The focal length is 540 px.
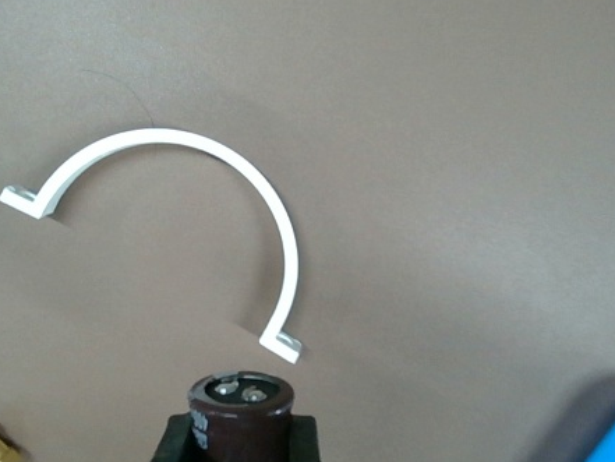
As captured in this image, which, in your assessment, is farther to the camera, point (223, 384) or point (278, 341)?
point (278, 341)

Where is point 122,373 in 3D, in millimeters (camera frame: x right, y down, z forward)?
(-121, 93, 340)

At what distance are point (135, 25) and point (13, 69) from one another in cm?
7.7

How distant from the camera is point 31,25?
30.9 centimetres

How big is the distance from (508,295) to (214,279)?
0.193 meters

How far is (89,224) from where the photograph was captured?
327 millimetres

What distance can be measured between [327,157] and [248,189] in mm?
52

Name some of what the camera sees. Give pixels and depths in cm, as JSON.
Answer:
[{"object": "dark brown capacitor", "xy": [243, 444], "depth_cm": 14.1}]

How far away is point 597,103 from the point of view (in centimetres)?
35.3

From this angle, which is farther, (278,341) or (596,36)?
(596,36)

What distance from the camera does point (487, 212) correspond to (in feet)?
1.161

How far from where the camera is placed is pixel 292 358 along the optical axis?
12.94 inches

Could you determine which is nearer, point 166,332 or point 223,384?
point 223,384

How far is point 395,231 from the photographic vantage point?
0.349m

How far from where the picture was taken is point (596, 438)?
0.383 m

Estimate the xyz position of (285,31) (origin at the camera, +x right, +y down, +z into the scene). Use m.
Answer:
(-0.014, -0.118, 0.326)

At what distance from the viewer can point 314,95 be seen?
0.332 m

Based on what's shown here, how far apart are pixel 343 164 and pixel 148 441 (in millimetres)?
223
